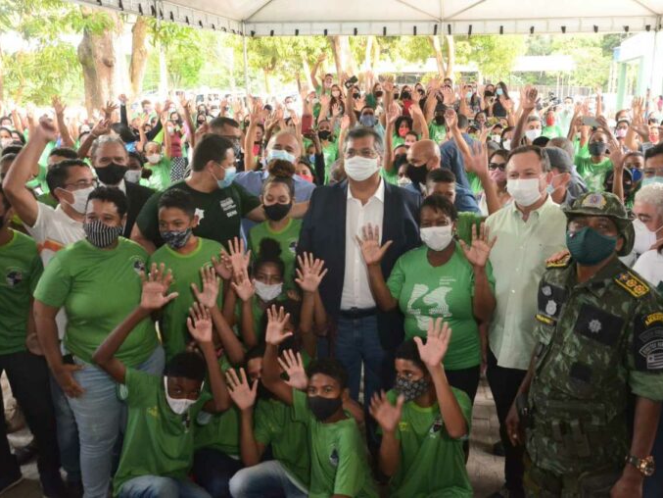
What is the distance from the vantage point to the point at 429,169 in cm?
453

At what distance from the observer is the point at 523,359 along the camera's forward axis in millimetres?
2969

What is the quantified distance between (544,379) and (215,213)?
2.16m

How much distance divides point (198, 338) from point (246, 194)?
1.29 meters

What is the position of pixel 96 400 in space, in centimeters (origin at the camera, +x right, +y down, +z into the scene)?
(-118, 76, 304)

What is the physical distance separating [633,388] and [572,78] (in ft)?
243

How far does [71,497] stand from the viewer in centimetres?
343

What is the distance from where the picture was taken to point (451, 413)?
2.74 meters

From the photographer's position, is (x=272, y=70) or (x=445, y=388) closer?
(x=445, y=388)

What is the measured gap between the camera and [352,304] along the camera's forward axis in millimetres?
3436

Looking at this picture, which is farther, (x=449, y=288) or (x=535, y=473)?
(x=449, y=288)

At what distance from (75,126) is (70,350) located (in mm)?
6185

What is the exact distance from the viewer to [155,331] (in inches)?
128

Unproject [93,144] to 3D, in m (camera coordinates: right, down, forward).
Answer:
(-1.63, -0.71, 4.16)

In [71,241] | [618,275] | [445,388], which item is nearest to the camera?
[618,275]

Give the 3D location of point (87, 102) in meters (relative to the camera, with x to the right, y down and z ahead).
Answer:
(-5.63, -3.38, 14.04)

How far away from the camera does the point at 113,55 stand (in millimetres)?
13586

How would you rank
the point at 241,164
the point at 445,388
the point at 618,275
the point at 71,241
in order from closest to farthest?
1. the point at 618,275
2. the point at 445,388
3. the point at 71,241
4. the point at 241,164

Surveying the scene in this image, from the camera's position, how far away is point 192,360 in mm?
3074

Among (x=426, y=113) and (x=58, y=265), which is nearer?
(x=58, y=265)

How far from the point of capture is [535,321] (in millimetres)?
2958

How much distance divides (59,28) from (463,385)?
14.0 m

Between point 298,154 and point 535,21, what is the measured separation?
7761 millimetres
